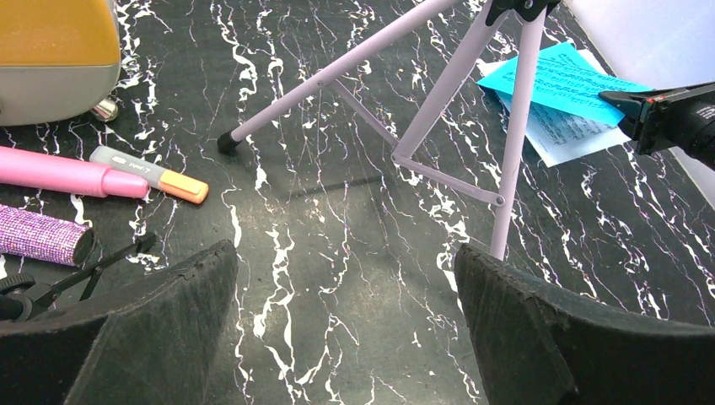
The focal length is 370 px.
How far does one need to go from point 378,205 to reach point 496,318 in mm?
333

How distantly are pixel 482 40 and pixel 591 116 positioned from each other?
32.9cm

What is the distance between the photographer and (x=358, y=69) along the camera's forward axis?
53.5cm

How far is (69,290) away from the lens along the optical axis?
1.041 feet

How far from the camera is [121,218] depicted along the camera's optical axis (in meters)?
0.357

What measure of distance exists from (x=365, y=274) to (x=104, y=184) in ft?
0.895

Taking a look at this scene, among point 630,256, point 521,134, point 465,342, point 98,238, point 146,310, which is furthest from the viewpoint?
point 630,256

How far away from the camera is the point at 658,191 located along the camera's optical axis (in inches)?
23.04

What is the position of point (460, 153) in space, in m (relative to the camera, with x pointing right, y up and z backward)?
(0.155, 0.074, -0.512)

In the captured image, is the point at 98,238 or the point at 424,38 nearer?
the point at 98,238

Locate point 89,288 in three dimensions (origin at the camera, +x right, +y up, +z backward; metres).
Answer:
(-0.213, -0.068, -0.294)

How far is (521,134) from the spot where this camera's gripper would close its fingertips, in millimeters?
200

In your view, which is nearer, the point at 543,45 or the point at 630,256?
the point at 630,256

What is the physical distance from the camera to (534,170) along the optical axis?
534mm

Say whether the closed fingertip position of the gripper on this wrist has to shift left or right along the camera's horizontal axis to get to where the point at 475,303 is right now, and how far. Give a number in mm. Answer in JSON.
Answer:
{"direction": "right", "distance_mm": 45}

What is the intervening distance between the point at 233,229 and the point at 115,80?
0.180 metres

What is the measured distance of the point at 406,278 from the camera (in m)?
0.405

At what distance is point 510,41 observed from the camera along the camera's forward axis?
671 mm

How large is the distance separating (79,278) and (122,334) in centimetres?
26.4

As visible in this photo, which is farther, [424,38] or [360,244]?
[424,38]

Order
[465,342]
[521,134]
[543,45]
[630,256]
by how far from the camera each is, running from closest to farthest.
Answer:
1. [521,134]
2. [465,342]
3. [630,256]
4. [543,45]

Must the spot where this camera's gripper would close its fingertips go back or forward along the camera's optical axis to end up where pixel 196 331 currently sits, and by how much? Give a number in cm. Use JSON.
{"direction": "back", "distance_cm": 3.8}

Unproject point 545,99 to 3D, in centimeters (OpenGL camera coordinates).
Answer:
(28.7, 15.7, -53.1)

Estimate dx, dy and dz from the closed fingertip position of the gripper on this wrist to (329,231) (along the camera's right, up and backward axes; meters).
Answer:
(-0.022, -0.011, -0.258)

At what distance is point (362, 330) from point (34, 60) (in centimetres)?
37.5

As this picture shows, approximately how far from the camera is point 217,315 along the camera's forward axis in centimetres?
12.7

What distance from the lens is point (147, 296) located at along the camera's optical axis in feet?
0.285
